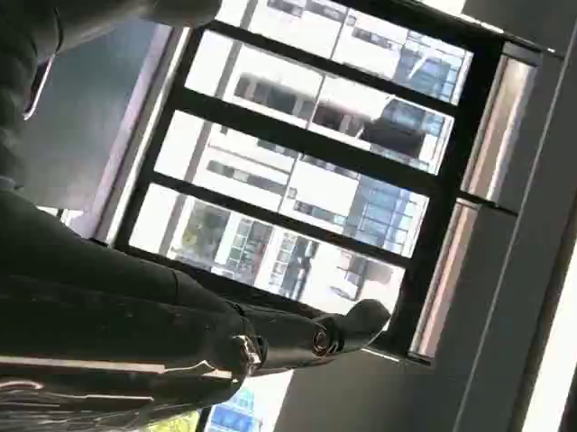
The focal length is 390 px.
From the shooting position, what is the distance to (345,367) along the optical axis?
270.2 centimetres

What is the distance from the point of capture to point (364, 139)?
2779 millimetres

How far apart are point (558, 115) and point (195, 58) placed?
2.539m

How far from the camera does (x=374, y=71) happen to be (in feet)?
9.100

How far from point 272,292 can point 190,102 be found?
153.4 cm

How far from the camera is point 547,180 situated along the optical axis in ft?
8.153

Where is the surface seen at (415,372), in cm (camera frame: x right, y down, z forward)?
(86.9, 107.4, 265.1)

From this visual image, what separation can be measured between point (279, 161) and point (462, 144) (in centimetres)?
127.2

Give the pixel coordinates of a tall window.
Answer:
(305,171)

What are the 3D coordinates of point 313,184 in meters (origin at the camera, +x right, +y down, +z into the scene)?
(0.180, -0.225, 2.839)

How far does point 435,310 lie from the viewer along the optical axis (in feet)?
8.814

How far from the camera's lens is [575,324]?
61.54 inches

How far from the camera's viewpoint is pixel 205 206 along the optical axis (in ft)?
9.600

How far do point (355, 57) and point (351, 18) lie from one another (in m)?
0.284

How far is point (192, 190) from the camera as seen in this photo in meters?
2.921
